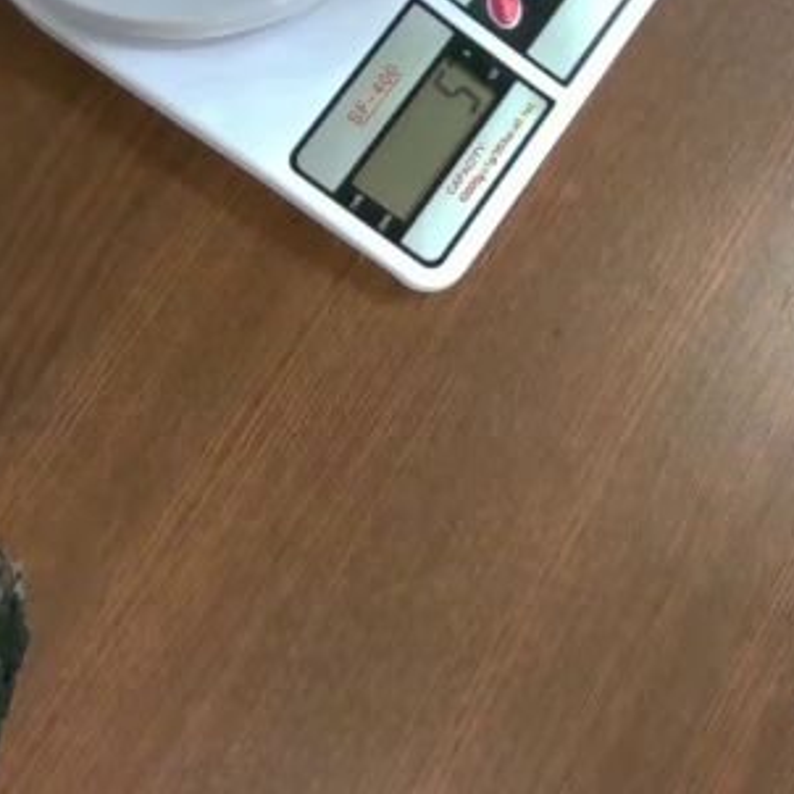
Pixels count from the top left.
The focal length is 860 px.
distance from the display at x=448, y=109 to the scale at x=372, y=27 is roughly 3 cm
Edge to edge, the display at x=448, y=109 spans 2 cm.
Measured end to end, the display at x=448, y=109 is approximately 5 cm.
